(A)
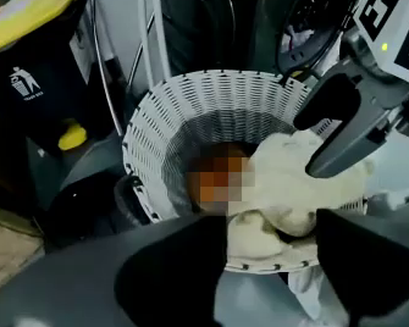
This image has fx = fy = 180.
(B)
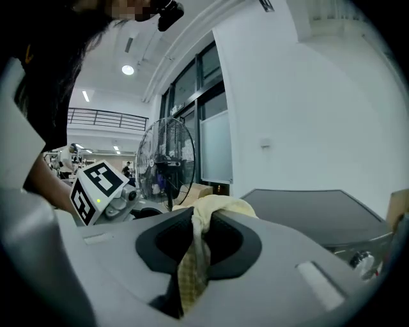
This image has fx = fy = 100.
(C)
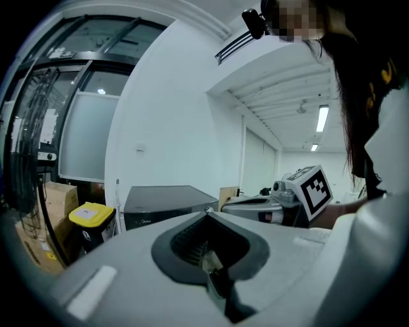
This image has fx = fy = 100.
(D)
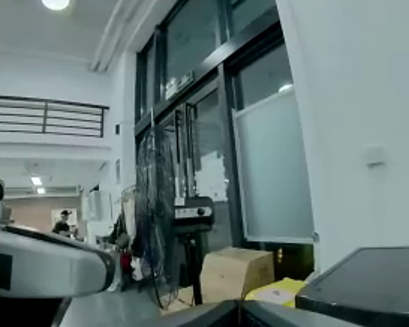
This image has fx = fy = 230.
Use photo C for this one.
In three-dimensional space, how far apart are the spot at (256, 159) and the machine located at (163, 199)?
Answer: roughly 291.7cm
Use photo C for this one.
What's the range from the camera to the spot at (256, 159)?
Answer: roughly 277.6cm
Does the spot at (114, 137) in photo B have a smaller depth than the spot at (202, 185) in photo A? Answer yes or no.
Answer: no
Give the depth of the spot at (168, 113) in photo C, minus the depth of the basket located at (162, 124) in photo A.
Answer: 66.9cm
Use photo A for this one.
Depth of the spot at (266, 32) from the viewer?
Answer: roughly 30.2cm
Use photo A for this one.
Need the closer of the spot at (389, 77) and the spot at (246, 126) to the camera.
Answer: the spot at (389, 77)
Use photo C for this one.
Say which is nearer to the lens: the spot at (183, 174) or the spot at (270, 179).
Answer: the spot at (183, 174)
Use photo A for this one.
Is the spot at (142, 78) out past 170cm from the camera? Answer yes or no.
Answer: no
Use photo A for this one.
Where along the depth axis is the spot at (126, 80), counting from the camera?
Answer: roughly 79.1cm
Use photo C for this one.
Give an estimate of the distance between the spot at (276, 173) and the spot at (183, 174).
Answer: roughly 462.9cm
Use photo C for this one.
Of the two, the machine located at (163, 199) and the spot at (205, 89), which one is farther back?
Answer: the spot at (205, 89)
